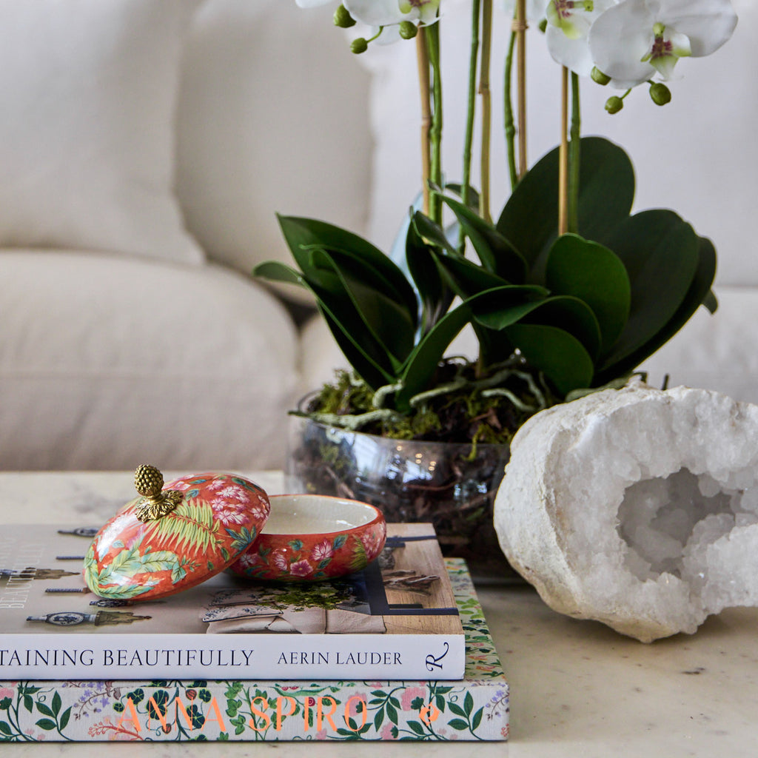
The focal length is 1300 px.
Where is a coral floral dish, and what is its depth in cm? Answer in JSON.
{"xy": [314, 539], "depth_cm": 75.9}
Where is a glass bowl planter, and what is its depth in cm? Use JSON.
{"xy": [408, 484], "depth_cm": 89.7}
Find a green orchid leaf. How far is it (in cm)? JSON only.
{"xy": [652, 278], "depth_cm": 95.1}
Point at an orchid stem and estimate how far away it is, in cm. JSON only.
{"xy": [436, 118], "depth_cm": 93.9}
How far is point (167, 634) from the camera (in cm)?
69.5
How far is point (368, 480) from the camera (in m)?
0.91
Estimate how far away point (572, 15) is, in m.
0.82
